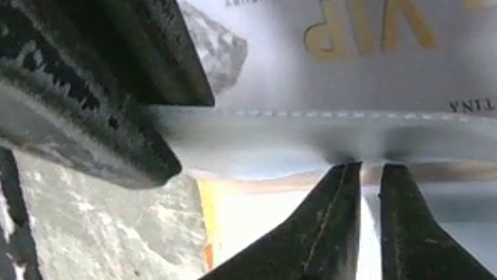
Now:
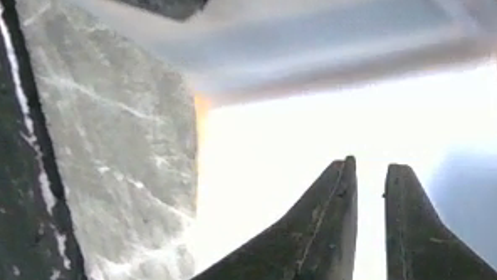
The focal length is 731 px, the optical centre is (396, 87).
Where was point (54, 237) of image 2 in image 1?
[11, 267]
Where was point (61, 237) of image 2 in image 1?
[19, 268]
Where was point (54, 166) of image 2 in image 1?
[17, 190]
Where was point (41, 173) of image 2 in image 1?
out of view
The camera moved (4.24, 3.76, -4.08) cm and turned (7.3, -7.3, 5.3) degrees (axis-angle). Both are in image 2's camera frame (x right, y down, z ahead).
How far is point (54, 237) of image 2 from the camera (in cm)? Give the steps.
In image 1: (11, 267)
Lens distortion: small
Without the rotation = (11, 267) rotated by (-7.3, 7.3, -5.3) degrees = (132, 387)
Parallax in y = 387 - 237 = 150 px
Pixels from centre = 387 - 87 = 300 px
Depth = (focal length · move down - pixels from centre · move ahead) / parallax = (731 · 3.76 - 300 · (-4.08)) / 150 = (2748.56 - (-1224)) / 150 = 3972.56 / 150 = 26.5 cm
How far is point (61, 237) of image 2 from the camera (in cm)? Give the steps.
In image 1: (19, 268)
Lens distortion: small
Without the rotation = (19, 268) rotated by (-7.3, 7.3, -5.3) degrees = (139, 388)
Parallax in y = 388 - 237 = 151 px
Pixels from centre = 388 - 87 = 301 px
Depth = (focal length · move down - pixels from centre · move ahead) / parallax = (731 · 3.76 - 301 · (-4.08)) / 151 = (2748.56 - (-1228.08)) / 151 = 3976.64 / 151 = 26.3 cm
